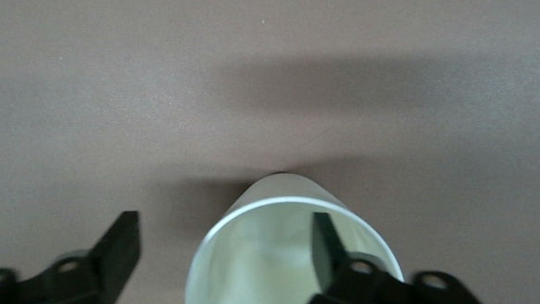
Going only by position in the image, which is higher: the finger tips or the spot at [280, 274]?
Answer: the finger tips
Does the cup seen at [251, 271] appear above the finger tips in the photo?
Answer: no
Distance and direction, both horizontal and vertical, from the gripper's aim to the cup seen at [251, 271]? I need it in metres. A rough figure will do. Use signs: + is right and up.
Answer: [0.01, -0.03]
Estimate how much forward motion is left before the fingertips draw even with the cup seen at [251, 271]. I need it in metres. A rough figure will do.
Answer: 0.02
